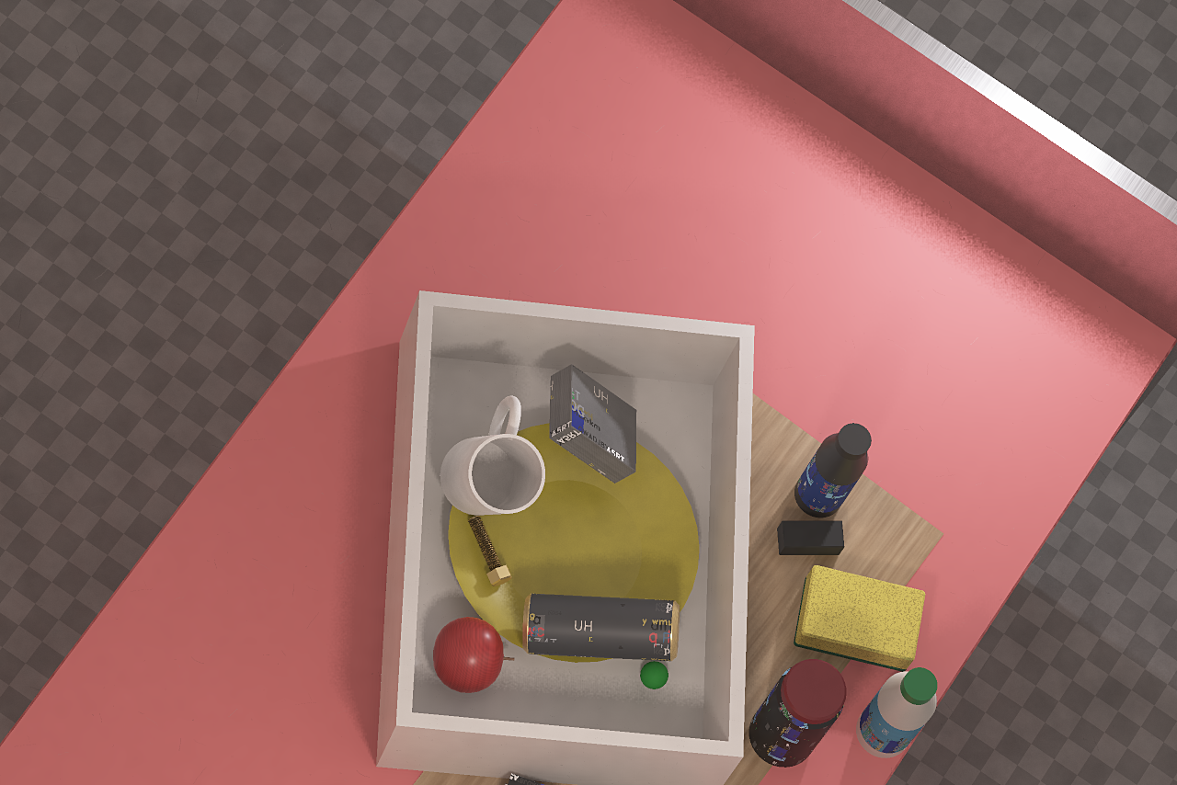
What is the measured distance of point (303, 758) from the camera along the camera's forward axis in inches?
167.04

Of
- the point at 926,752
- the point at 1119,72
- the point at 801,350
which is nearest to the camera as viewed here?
the point at 801,350

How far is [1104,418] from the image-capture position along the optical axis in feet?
14.762

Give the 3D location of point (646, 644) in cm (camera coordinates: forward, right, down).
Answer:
(424.3, 5.1, 21.9)

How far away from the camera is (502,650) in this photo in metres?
4.256

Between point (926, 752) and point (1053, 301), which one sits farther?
point (926, 752)

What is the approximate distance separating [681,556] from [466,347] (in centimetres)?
26.8

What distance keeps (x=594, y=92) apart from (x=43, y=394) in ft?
2.675

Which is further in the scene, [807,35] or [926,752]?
[926,752]

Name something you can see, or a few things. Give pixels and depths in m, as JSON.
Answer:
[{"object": "bottle", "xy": [897, 712], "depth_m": 4.245}, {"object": "box", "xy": [592, 424], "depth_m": 4.305}]

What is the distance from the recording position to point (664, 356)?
14.356 feet

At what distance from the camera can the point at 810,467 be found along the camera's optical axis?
4355 millimetres

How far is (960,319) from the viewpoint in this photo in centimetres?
451.0

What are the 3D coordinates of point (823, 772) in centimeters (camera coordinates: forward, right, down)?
(432.5, 20.7, 33.6)

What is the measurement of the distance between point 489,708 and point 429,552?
0.151m

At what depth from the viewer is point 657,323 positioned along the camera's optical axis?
432.0 centimetres

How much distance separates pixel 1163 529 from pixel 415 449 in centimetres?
124.6

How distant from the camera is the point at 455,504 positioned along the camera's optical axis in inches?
169.70
